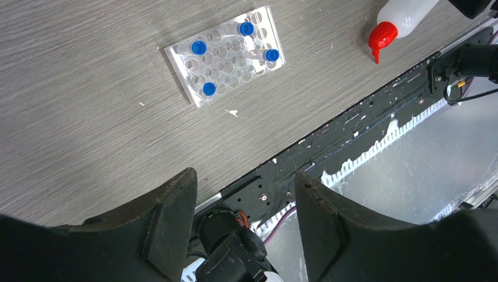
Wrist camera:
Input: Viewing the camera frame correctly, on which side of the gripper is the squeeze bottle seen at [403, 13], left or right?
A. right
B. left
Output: A.
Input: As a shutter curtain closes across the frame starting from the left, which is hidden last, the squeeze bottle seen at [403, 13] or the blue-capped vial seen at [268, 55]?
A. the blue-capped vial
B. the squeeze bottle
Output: B.
